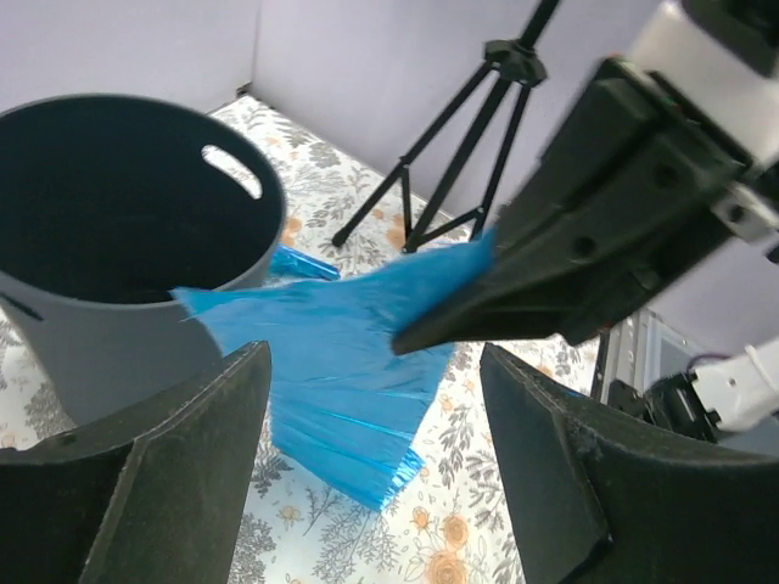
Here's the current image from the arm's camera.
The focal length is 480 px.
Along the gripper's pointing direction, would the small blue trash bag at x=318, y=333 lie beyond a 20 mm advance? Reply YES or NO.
YES
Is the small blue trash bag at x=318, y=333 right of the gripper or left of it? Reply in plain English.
The small blue trash bag at x=318, y=333 lies to the gripper's left.
